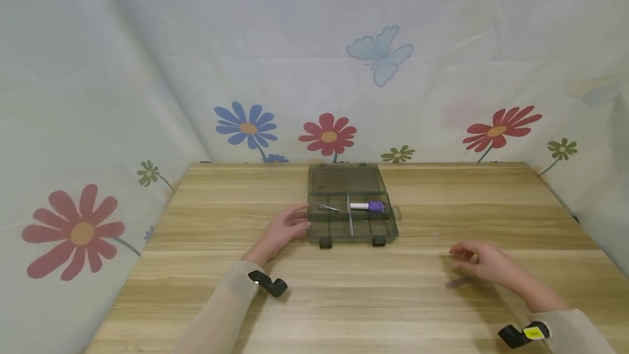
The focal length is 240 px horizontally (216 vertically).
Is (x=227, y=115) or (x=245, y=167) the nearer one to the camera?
(x=227, y=115)

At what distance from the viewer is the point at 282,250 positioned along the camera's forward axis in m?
0.522

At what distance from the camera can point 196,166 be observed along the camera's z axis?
2.444 feet

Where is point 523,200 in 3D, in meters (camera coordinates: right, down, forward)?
(0.527, 0.062, 0.623)

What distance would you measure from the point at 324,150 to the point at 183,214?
409mm

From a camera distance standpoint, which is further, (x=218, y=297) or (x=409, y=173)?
(x=409, y=173)

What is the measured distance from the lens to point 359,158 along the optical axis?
0.715m

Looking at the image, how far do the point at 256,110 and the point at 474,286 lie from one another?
0.616 meters

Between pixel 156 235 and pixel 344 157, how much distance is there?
526 mm

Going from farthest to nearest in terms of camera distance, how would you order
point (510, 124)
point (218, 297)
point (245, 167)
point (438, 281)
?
point (245, 167) → point (510, 124) → point (438, 281) → point (218, 297)

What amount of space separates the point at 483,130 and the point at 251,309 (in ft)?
2.283

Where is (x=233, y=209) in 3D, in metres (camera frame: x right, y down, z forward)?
(-0.219, 0.086, 0.605)

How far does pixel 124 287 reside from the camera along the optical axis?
482mm

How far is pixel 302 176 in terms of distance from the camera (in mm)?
698

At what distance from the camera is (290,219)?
0.563m

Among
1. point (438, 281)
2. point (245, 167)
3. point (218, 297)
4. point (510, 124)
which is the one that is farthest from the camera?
point (245, 167)

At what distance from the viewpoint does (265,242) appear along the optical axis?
0.471 metres

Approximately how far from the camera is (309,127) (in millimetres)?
611

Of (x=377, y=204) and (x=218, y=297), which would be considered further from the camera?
(x=377, y=204)

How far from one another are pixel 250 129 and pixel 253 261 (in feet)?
1.173

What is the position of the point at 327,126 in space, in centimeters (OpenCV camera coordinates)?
(1.9, -14.5, 60.9)

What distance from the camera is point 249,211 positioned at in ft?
1.962

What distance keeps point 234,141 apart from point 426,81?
1.621ft
